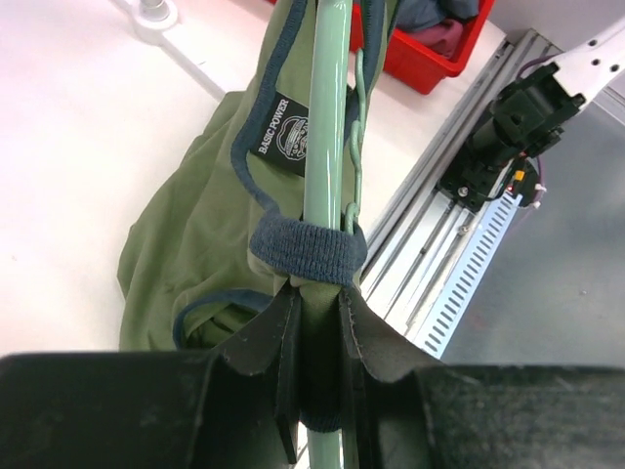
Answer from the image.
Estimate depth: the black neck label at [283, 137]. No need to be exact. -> 22 cm.
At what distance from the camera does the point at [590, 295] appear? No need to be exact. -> The point at [590, 295] sits about 53 cm away.
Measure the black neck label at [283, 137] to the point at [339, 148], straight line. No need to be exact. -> Around 10 cm, point to point.
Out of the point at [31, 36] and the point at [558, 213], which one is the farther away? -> My answer is the point at [558, 213].
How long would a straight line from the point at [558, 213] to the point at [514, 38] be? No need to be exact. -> roughly 35 cm
